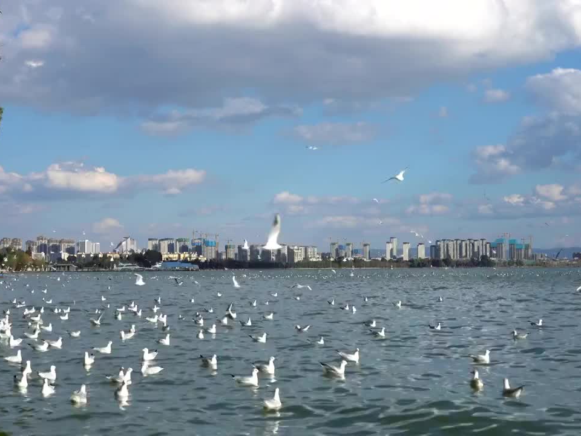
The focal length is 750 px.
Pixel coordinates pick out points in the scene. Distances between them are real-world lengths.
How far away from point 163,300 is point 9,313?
61.7ft

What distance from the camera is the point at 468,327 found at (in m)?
36.1

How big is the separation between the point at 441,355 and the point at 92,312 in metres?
28.8

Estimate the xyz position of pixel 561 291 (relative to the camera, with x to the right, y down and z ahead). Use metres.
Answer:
(28.03, 7.60, 77.38)

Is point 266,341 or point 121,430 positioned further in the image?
point 266,341

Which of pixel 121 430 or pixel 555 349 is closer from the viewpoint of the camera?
pixel 121 430

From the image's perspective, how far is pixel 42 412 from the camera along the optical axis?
16.4 metres

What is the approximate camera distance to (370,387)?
19.7 metres

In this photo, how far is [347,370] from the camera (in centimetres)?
2230

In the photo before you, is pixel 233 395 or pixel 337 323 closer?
pixel 233 395

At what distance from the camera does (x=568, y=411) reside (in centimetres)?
1667

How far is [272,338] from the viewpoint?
31.4 m

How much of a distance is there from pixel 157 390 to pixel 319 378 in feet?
15.2

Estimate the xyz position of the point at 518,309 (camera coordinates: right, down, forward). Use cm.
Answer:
(1528, 611, 5023)

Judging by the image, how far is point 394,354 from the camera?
26127mm

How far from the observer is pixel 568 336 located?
1242 inches

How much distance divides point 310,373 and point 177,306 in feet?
112

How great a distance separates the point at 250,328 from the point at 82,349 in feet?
32.5

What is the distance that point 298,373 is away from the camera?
71.7 feet

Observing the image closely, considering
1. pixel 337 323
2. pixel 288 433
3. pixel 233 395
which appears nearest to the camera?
pixel 288 433

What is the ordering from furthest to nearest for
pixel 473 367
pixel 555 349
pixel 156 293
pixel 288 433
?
1. pixel 156 293
2. pixel 555 349
3. pixel 473 367
4. pixel 288 433

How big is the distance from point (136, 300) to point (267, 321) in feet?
88.2

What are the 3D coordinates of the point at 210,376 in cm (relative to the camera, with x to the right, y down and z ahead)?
(-229, 454, 2131)
